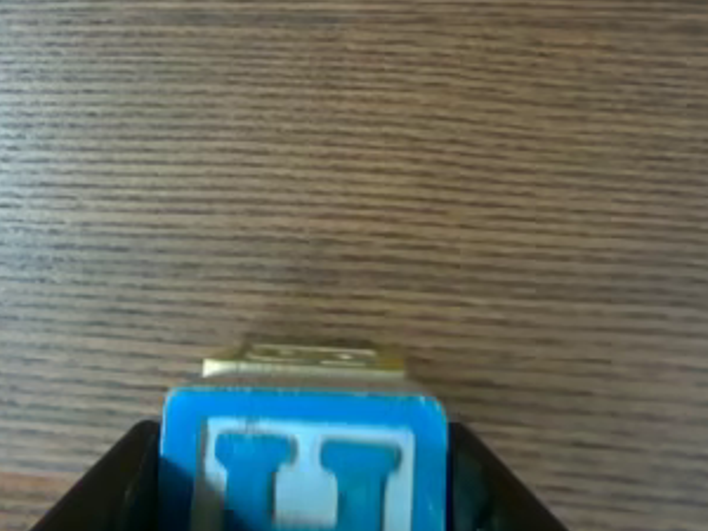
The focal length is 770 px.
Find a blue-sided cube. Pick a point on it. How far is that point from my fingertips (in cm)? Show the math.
Where the fingertips would meet: pixel (299, 459), depth ≈ 9.5 cm
Blue-sided cube: pixel (300, 513), depth ≈ 8.0 cm
Ahead = object depth − fingertip depth = 8.0 − 9.5 = -1.5 cm
Right of the fingertips ≈ 0.0 cm
Down from the fingertips ≈ 0.0 cm
Total distance = √(ahead² + right² + down²) = √((-1.5)² + 0.0² + 0.0²) = 1.5 cm
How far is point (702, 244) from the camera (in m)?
0.136
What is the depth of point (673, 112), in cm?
13.8
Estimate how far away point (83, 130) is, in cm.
14.6
